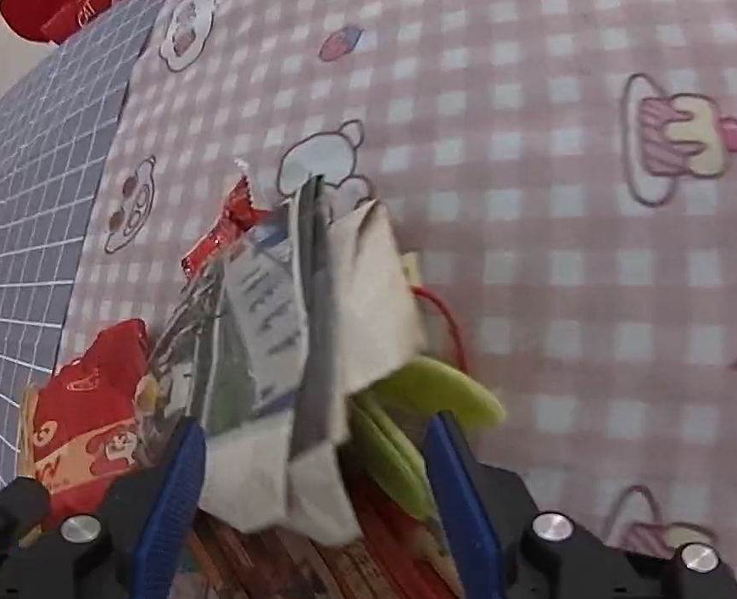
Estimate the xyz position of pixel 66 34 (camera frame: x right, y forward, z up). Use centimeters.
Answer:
(-61.6, 85.3, 56.1)

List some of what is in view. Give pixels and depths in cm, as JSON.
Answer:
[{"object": "crumpled tissue", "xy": [307, 476], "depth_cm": 11.7}]

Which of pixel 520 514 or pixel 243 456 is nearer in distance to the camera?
pixel 520 514

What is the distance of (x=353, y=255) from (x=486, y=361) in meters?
0.058

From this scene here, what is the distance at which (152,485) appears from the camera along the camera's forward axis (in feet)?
0.285

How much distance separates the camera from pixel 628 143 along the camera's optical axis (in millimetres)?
165

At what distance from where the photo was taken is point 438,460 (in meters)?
0.107

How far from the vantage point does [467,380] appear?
0.150m

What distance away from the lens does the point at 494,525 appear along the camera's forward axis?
81 millimetres

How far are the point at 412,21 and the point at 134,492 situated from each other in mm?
235

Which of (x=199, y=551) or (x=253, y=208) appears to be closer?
(x=199, y=551)

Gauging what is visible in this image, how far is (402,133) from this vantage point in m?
0.216

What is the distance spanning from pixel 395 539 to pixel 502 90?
0.174 meters

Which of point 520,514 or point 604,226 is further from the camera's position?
point 604,226

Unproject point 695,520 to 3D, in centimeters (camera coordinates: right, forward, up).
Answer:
(10.0, 12.5, -6.5)

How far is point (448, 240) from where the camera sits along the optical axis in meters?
0.193

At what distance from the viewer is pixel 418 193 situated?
205 millimetres

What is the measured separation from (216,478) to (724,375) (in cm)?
15.4
